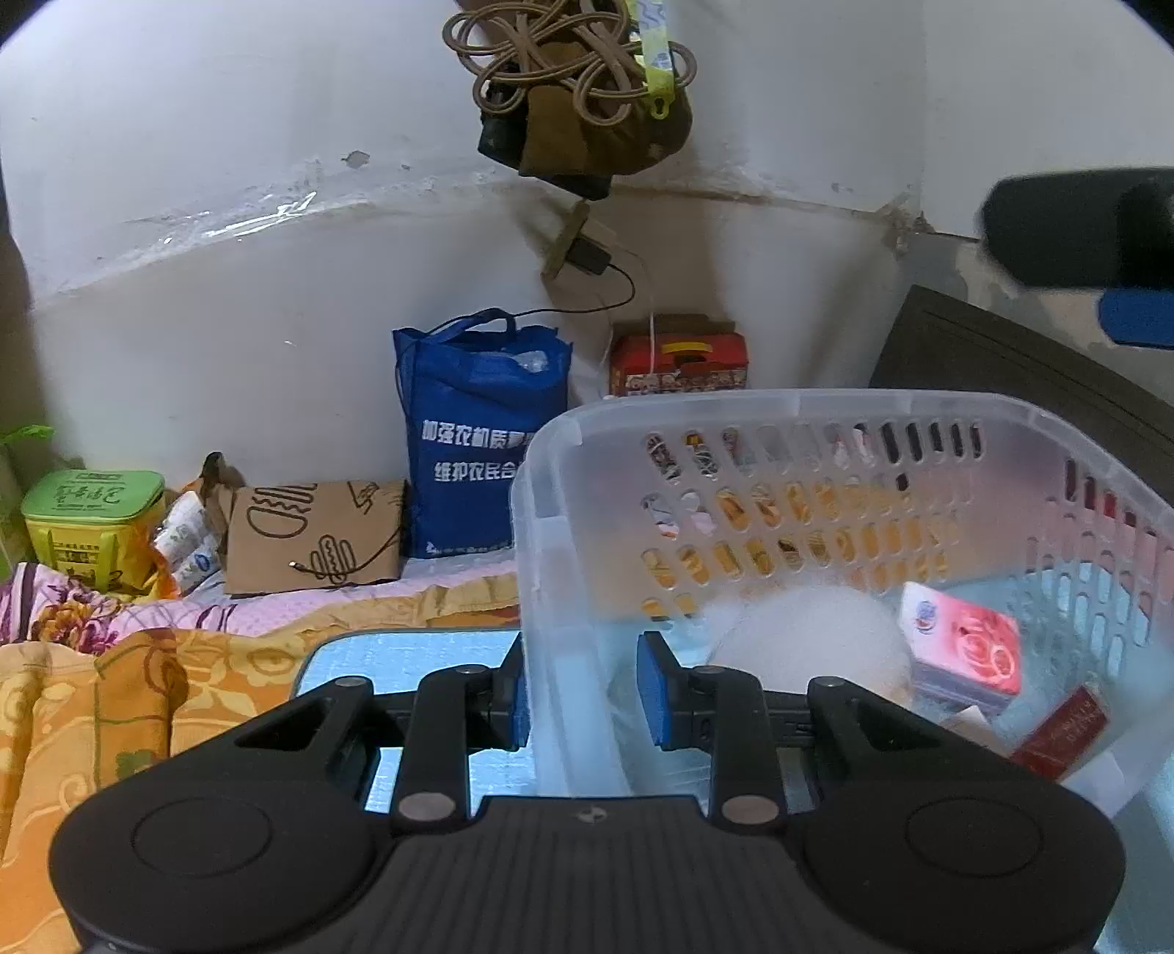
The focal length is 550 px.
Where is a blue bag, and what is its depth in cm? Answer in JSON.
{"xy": [475, 409], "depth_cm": 72.6}
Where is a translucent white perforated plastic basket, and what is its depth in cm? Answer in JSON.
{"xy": [646, 505], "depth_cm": 20.4}
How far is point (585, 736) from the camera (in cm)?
10.4
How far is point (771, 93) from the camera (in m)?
0.715
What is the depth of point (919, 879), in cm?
4.3
